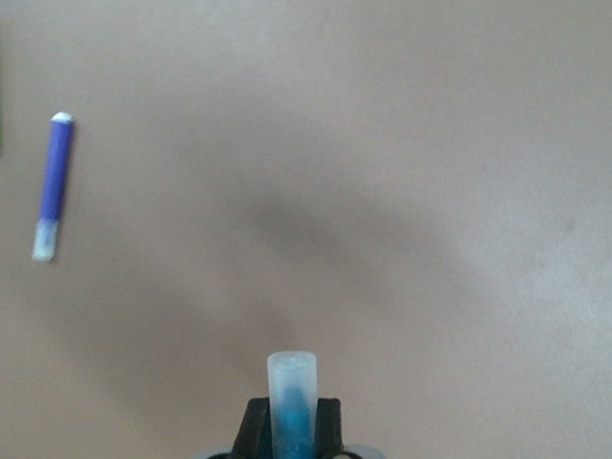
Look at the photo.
What distance separates the blue marker located at (293, 427) from the camera? -> ~14.6 cm
How far into the scene is point (481, 161), counting from the camera? -> ~35.0 cm
Given 50 cm, is point (273, 142) nearer the camera than that? Reply YES or NO. -> YES
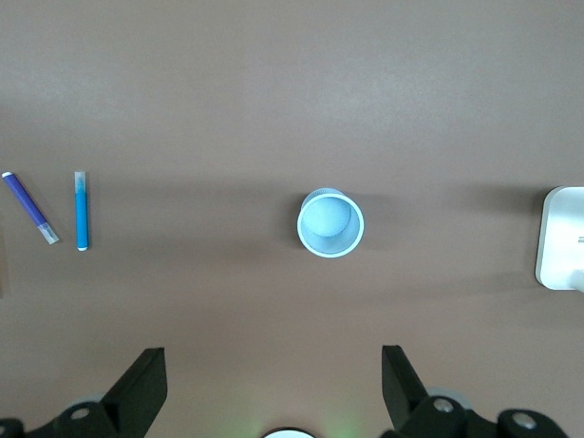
What distance separates the pale blue cup located at (329, 223) from the camera? -> ~58.8 cm
How far into the scene is the blue marker located at (81, 210), counting from the camera? -> ~60.0 cm
Given 26 cm, is point (428, 251) nearer the camera than that? Reply YES or NO. -> NO
